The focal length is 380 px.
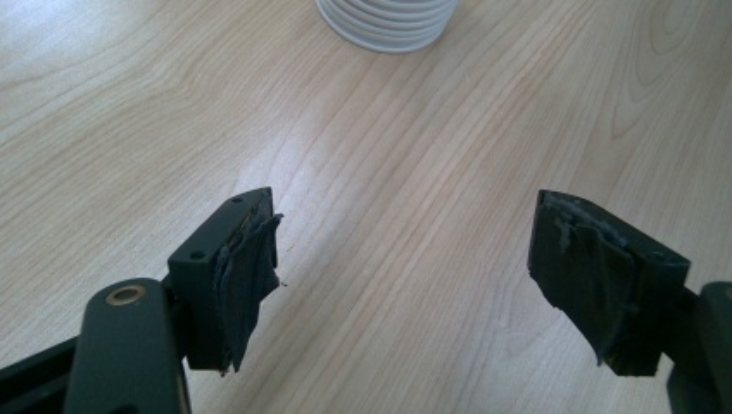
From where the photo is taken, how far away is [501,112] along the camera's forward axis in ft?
0.61

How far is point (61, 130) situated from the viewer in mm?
145

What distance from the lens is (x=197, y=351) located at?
0.07m

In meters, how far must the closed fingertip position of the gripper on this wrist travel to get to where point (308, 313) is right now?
0.05

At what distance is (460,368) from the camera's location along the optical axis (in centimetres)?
14.2

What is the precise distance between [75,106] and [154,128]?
32 millimetres

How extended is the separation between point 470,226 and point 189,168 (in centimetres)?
11.9

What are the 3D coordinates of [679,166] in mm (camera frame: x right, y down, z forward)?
(165, -22, 195)

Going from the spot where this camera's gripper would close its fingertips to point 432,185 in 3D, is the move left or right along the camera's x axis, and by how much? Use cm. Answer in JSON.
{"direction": "right", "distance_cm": 2.0}

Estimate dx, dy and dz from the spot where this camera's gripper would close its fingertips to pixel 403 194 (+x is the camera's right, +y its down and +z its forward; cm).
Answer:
(0.6, -1.3, 4.8)

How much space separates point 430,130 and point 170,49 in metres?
0.12

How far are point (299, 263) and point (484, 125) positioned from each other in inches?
4.31

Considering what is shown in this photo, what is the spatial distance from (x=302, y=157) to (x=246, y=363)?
82 millimetres

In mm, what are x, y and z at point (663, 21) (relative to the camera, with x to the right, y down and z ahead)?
(186, -116, 232)

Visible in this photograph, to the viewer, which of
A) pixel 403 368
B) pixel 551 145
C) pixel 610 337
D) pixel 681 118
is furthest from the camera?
pixel 681 118

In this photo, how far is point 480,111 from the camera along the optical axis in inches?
7.24

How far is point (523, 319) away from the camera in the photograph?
153 mm

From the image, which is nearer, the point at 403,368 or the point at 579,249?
the point at 579,249

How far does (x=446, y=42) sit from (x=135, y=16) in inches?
5.82

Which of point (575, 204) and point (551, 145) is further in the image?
point (551, 145)

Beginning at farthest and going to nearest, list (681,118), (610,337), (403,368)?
(681,118) → (403,368) → (610,337)

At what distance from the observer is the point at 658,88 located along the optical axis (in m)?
0.21

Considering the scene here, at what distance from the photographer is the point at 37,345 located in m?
0.12

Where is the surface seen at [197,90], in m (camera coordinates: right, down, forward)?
(-0.073, -0.050, 0.161)

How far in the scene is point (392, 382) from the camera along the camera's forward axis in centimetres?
13.6

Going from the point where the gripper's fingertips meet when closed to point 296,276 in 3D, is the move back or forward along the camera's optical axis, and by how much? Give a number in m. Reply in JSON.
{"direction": "forward", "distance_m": 0.029}
